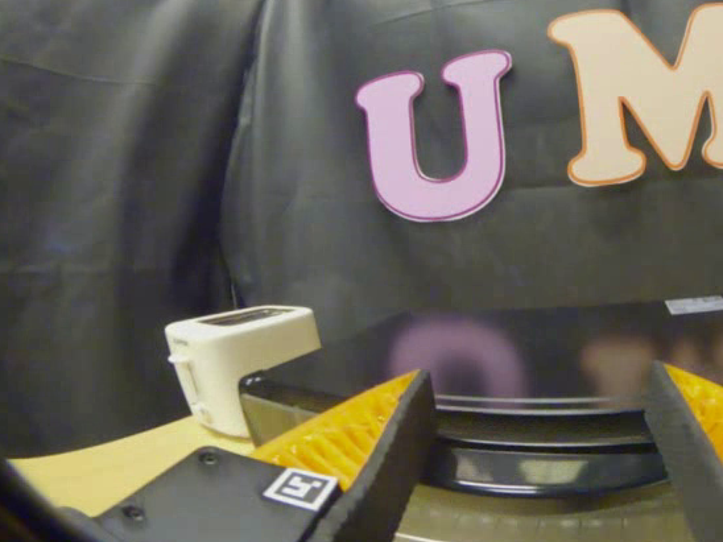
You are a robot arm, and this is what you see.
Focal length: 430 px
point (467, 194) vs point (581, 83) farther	Point (467, 194)
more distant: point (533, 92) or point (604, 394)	Point (533, 92)
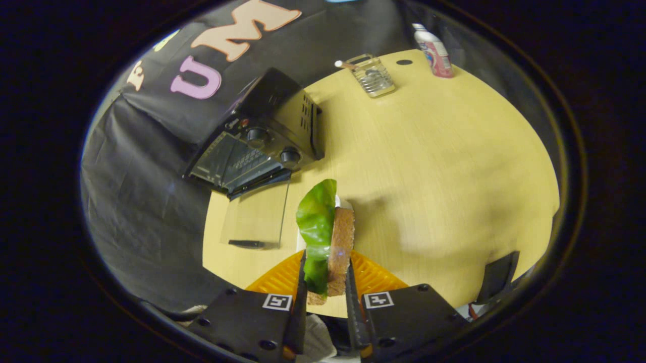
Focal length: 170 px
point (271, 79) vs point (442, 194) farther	Point (271, 79)
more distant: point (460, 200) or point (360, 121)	Point (360, 121)
